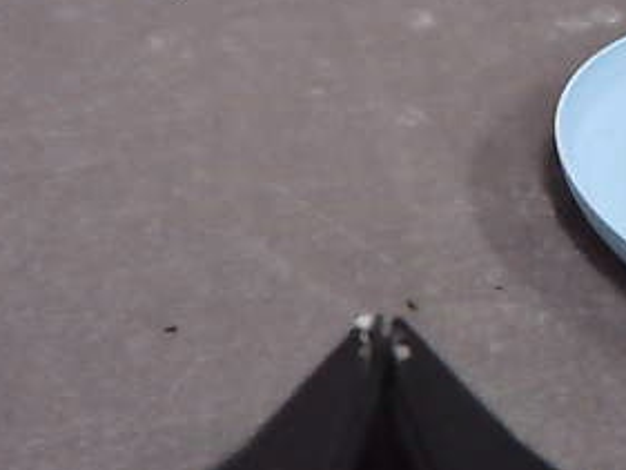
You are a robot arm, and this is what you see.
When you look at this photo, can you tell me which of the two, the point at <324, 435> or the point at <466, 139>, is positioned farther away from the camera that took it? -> the point at <466, 139>
